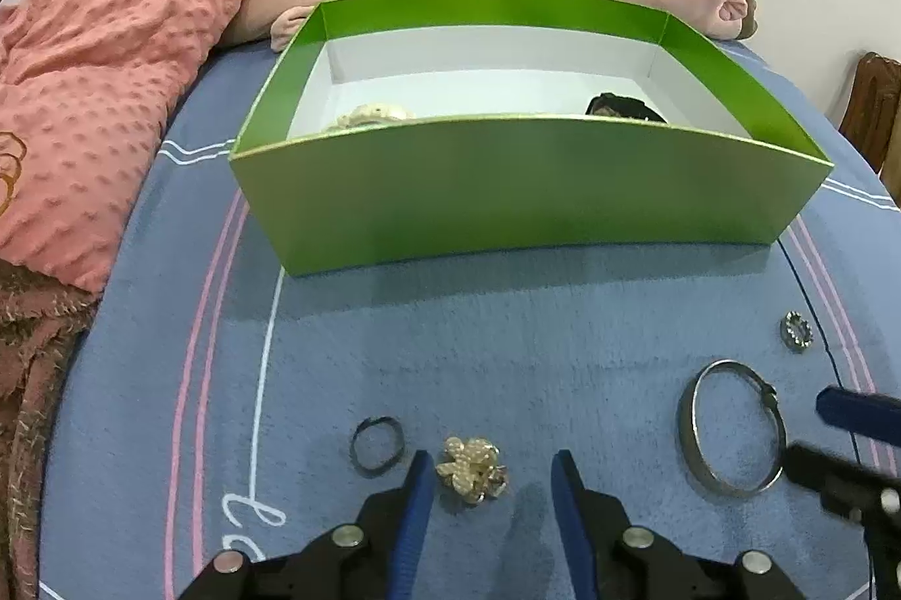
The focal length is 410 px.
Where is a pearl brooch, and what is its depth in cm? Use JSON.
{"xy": [470, 466], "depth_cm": 12.9}
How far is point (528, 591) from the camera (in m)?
0.12
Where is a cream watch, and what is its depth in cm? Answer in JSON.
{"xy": [372, 115], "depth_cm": 15.9}
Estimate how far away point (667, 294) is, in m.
0.18
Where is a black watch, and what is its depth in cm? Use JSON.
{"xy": [621, 105], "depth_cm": 21.2}
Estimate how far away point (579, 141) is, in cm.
12.5
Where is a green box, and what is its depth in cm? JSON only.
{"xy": [529, 190], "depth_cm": 14.5}
